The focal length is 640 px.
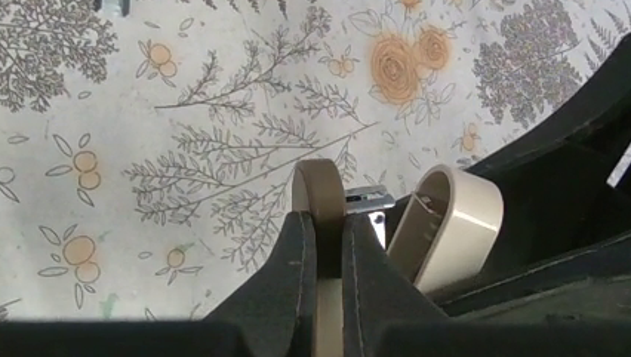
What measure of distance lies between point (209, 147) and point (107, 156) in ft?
0.162

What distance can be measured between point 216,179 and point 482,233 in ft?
0.578

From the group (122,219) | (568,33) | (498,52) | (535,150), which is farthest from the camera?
(568,33)

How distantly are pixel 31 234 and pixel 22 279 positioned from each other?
17mm

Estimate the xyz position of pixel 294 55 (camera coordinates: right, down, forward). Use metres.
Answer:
(-0.011, -0.067, 0.344)

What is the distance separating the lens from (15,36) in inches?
10.23

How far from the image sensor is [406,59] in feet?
1.304

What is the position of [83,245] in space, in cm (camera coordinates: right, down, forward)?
(-9.6, 2.7, 27.0)

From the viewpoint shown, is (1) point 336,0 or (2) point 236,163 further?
(1) point 336,0

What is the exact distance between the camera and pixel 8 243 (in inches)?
9.95

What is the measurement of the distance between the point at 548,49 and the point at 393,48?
17.8cm

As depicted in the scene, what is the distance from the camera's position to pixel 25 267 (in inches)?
10.08

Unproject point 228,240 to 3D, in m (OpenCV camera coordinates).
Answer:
(-0.041, 0.029, 0.311)

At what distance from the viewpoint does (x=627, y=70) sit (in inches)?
7.95

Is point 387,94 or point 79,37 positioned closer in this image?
point 79,37

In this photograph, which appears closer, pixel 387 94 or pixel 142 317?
pixel 142 317

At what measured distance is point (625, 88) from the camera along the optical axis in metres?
0.197

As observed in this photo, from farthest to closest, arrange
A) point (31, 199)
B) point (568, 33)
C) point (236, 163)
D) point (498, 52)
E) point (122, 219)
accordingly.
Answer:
1. point (568, 33)
2. point (498, 52)
3. point (236, 163)
4. point (122, 219)
5. point (31, 199)

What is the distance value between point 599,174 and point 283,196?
0.559 ft

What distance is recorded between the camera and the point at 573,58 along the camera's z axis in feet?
1.714

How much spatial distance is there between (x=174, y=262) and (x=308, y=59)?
0.133m

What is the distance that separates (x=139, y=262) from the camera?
284 millimetres

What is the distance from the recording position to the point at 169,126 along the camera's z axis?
0.975 ft
